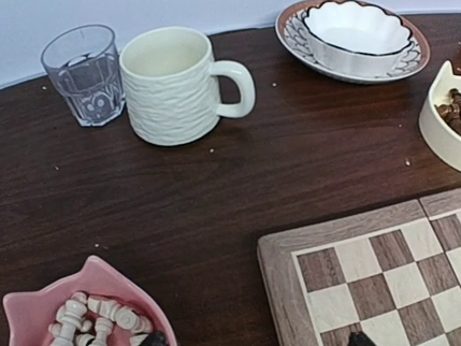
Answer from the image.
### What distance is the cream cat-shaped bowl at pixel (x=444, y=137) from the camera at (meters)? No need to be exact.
0.34m or so.

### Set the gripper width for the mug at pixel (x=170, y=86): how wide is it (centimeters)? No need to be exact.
Maybe 12cm.

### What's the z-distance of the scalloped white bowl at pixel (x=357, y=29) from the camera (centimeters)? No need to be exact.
It's roughly 47cm from the lens.

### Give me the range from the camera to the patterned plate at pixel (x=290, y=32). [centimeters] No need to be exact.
Looks like 45cm.

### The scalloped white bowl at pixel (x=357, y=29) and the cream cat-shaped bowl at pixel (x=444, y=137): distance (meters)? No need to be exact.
Best guess: 0.21m.

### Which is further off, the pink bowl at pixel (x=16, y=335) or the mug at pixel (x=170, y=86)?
That would be the mug.

